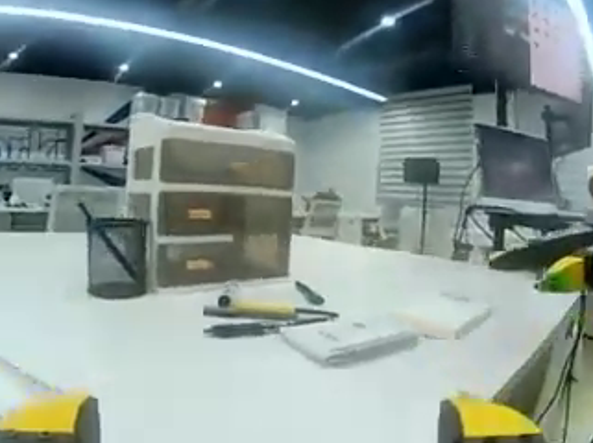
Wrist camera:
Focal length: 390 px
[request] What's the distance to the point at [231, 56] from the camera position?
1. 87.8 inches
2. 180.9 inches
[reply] 2.
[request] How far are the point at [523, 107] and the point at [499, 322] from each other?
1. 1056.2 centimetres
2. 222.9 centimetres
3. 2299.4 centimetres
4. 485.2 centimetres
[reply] 4.
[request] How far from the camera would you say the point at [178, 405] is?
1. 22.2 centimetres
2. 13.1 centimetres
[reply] 1.
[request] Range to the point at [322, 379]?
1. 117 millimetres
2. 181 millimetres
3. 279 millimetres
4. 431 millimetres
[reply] 3.
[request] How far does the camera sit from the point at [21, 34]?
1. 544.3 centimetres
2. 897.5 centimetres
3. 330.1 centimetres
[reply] 3.
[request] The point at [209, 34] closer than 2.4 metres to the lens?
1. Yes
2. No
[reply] 2.
